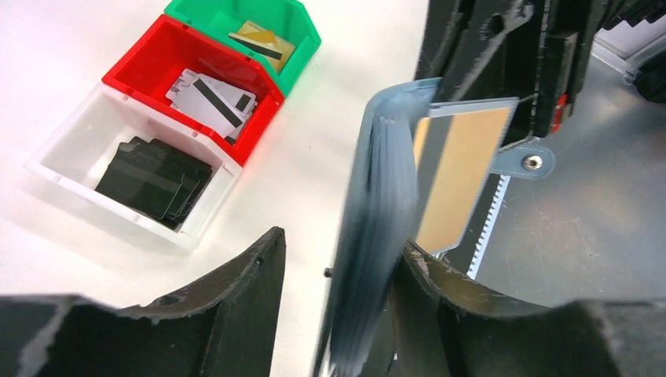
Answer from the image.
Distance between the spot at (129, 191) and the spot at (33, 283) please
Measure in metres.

Estimated: 0.14 metres.

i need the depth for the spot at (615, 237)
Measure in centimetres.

Its depth is about 57 centimetres.

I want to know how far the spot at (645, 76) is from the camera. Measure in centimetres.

Approximately 68 centimetres.

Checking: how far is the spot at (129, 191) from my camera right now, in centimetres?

It's roughly 41 centimetres from the lens.

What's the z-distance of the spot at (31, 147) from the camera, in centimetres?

Roughly 42 centimetres.

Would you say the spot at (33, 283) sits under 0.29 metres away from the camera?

no

